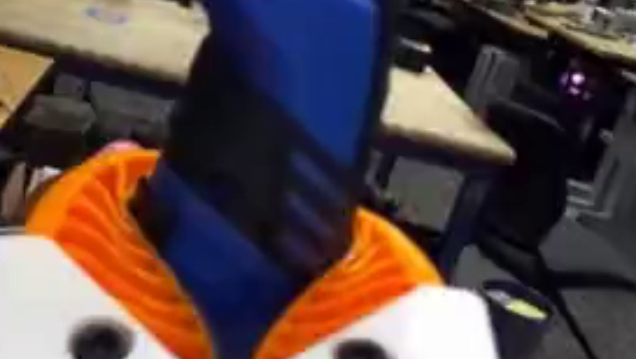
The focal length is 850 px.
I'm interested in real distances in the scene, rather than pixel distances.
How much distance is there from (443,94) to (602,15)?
102.76 inches

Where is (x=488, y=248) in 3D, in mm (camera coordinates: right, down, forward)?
(455, 183, 2440)

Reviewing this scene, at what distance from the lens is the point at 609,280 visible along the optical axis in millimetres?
2580

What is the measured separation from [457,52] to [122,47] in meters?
3.67

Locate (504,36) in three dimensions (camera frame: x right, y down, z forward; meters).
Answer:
(1.064, -0.837, 5.074)

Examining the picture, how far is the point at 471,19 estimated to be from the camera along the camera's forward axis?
5.45 m

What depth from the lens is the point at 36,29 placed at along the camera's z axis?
2099 mm

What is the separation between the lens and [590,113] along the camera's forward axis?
173.75 inches

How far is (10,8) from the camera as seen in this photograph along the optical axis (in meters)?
2.23

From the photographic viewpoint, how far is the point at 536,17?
5.17 metres

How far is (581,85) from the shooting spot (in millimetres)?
4576

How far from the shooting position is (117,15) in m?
2.51

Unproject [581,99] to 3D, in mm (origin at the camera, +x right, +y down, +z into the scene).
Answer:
(1319, -418, 4531)

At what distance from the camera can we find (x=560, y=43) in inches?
179.88
